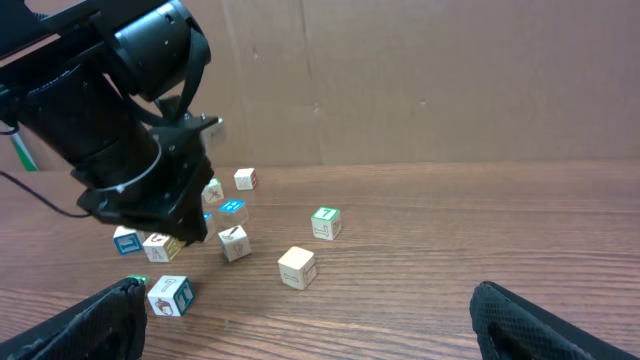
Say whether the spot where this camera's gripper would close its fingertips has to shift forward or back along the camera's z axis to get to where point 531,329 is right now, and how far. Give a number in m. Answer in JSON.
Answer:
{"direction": "back", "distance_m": 0.022}

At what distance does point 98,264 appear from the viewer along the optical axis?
1.440 ft

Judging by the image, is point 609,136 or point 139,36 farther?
point 609,136

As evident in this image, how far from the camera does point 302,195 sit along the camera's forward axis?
1.793ft

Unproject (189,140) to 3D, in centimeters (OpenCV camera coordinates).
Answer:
(-11.5, -3.4, 29.3)

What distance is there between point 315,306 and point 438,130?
38.9cm

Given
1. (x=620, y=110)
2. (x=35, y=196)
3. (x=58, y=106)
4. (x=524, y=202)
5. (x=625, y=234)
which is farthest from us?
(x=35, y=196)

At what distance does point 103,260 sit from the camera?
444 mm

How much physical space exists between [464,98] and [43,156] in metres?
1.089

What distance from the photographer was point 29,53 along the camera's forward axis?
0.187 metres

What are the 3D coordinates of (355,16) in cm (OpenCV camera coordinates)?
(6.2, -26.3, 52.4)

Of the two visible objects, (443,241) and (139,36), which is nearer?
(139,36)

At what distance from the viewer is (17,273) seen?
0.442m

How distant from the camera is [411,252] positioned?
38.4cm

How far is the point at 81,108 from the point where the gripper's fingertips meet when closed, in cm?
20.0

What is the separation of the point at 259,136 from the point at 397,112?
0.908 feet

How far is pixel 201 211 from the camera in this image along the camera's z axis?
0.313 meters

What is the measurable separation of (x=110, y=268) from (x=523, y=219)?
1.781 feet

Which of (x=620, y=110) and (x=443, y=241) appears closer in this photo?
(x=443, y=241)

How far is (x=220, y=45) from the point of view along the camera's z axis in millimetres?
598

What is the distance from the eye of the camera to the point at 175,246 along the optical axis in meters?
0.435

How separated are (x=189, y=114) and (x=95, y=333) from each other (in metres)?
0.293

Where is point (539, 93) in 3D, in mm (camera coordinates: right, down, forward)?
(350, -134, 507)

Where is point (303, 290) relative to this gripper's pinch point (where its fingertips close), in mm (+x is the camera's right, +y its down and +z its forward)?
(-15, 86, 256)

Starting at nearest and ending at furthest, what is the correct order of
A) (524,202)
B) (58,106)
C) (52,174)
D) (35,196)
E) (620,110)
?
(58,106)
(524,202)
(620,110)
(35,196)
(52,174)

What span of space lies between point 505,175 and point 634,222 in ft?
0.549

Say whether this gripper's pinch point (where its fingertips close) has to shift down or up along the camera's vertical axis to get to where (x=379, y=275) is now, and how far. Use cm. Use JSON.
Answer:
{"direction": "down", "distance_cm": 7.2}
